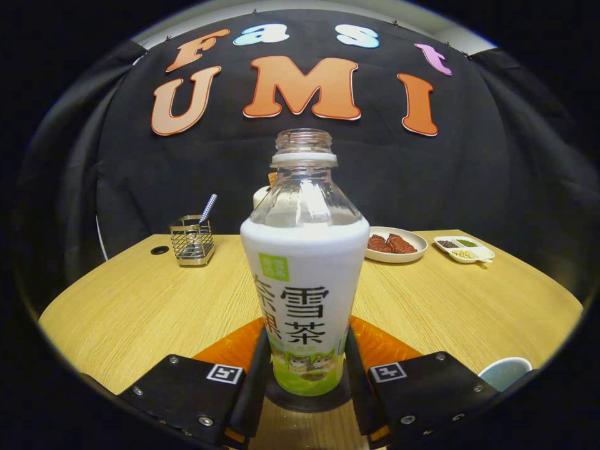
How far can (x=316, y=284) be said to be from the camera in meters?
0.075

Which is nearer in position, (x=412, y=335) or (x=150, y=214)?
(x=412, y=335)

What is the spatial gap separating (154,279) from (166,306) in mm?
104

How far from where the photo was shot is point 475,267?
30.1cm

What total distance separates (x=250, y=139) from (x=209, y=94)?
0.808 feet

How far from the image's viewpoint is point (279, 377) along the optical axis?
0.356 ft

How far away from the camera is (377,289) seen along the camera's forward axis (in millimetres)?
275

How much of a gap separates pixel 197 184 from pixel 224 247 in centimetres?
25.3

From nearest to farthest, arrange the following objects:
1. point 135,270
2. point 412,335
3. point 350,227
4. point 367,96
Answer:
point 350,227, point 412,335, point 135,270, point 367,96

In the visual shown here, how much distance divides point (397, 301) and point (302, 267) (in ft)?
0.779

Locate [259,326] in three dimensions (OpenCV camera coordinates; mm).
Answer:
(-28, 77, 118)

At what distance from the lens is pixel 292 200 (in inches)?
3.15

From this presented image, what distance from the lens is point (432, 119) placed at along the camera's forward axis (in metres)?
0.500

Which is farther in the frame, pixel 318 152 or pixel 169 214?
pixel 169 214

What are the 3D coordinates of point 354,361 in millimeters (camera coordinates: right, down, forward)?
(26, 78, 78)

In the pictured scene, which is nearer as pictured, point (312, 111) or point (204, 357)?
point (204, 357)

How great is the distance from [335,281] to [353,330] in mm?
63

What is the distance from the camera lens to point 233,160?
0.524 meters

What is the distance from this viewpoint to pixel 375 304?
0.241m

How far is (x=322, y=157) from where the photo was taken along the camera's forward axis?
0.082 meters

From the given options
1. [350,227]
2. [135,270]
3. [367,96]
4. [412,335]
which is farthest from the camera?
[367,96]

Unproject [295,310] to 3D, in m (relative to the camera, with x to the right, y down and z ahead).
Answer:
(-0.002, 0.042, 0.081)

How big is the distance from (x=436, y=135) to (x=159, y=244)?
938mm
